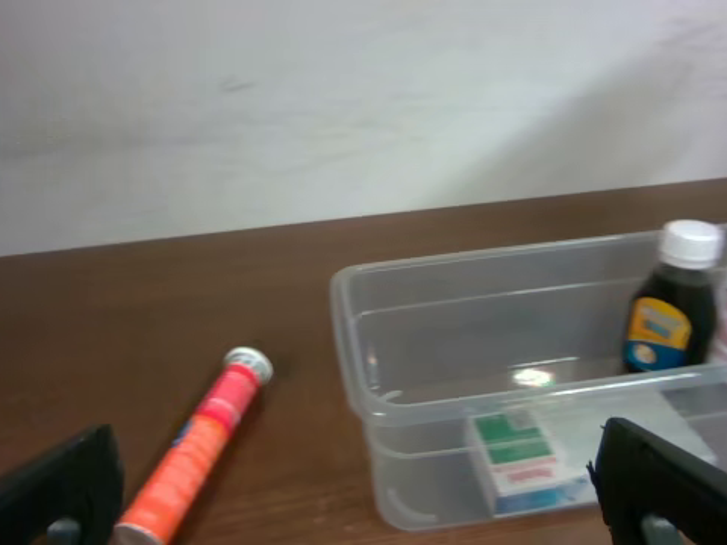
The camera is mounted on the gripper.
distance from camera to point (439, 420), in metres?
About 0.211 metres.

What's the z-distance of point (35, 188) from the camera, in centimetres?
57.3 centimetres from the camera.

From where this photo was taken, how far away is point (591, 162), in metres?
It's 0.656 metres away.

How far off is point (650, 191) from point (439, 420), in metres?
It comes to 0.603 metres.

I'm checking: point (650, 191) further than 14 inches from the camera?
Yes

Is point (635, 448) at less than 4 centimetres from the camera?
No

